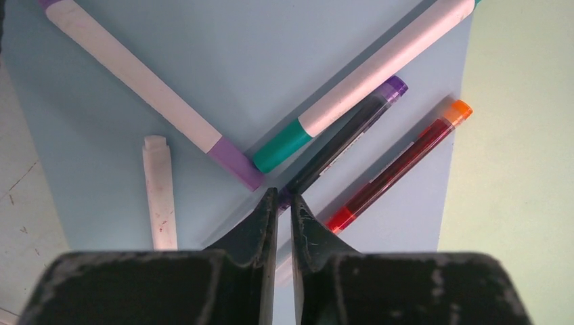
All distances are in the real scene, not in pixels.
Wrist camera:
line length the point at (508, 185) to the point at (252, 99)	14.7cm
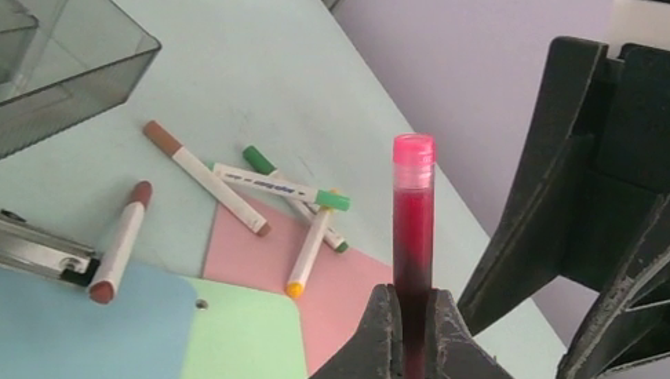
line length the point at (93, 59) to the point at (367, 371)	36.3cm
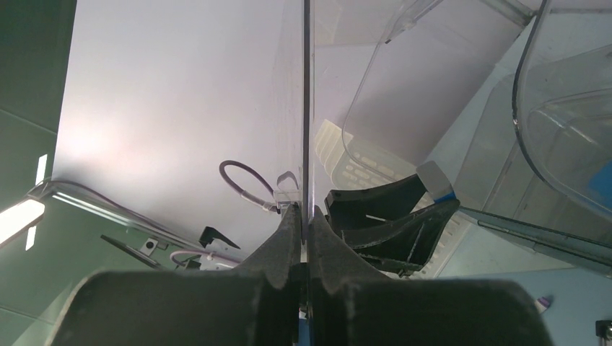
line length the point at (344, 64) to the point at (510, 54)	36.5cm
